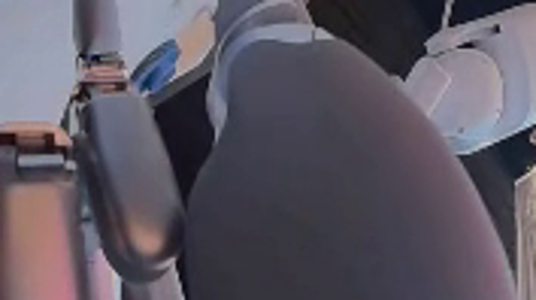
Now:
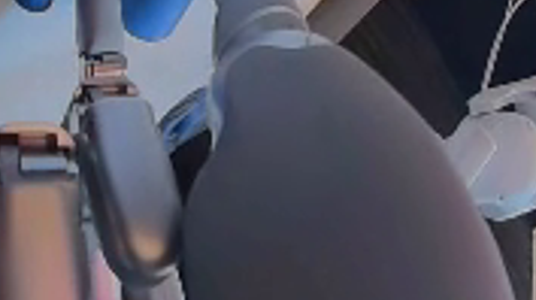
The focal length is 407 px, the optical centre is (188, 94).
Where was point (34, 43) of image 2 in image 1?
out of view
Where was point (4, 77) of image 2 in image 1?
out of view
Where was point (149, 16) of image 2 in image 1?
out of view
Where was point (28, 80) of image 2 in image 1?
out of view
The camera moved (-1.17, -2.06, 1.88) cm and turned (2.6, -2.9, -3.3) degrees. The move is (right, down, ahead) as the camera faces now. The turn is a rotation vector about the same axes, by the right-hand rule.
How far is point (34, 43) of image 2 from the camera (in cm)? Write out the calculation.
Same point in image 1: out of view, so can't triangulate
Depth ≈ 16.4 cm
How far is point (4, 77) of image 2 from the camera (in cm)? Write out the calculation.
Same point in image 1: out of view, so can't triangulate
Depth ≈ 16.6 cm
